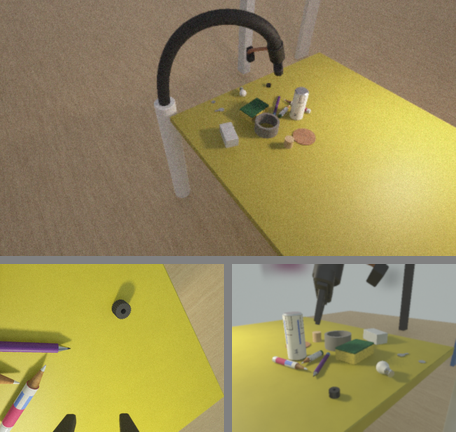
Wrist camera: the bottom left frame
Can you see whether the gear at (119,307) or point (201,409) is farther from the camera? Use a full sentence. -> Seen from the camera, of the gear at (119,307) and point (201,409) the further one is point (201,409).
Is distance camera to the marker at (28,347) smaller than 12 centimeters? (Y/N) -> N
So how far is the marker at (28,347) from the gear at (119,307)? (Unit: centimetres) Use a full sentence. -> The 3D distance between the marker at (28,347) and the gear at (119,307) comes to 11.7 centimeters.
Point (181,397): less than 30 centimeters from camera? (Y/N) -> N
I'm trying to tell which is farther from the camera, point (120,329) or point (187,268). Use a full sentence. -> Between point (120,329) and point (187,268), the one lying at greater depth is point (187,268).
